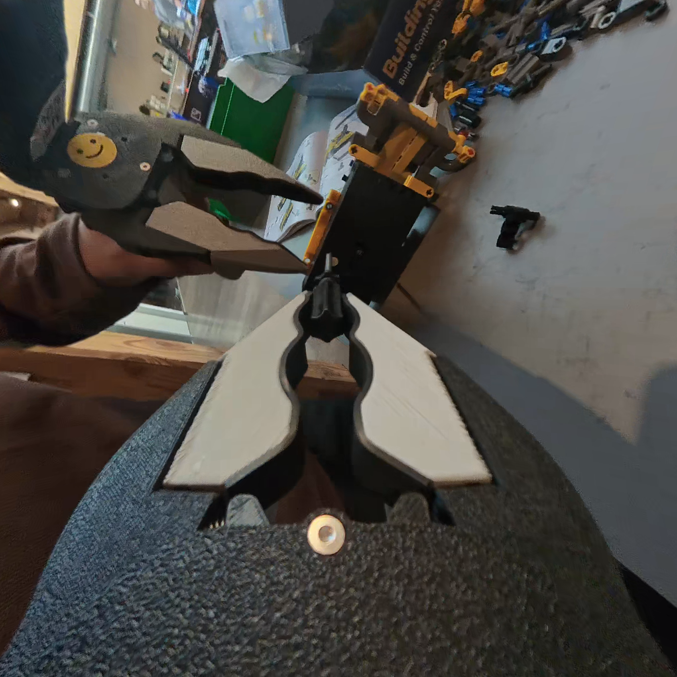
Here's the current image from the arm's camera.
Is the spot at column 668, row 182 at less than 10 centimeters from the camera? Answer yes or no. No
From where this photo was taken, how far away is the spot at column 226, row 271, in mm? ~232 millimeters
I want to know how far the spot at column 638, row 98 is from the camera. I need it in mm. ~156 millimeters
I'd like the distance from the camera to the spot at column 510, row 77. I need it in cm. ~21.0 centimeters
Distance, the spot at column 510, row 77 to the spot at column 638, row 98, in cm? ~8.4 centimeters
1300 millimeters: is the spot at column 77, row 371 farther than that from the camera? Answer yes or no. No
